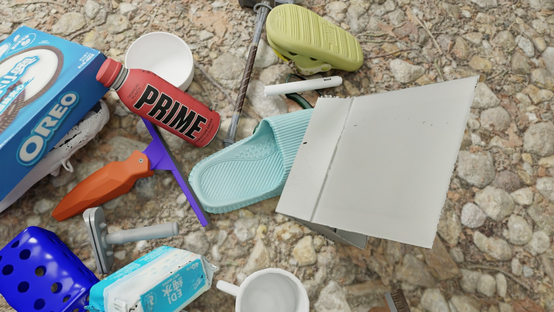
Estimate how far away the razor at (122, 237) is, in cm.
54.3
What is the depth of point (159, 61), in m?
0.606
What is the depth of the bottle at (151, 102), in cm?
56.5
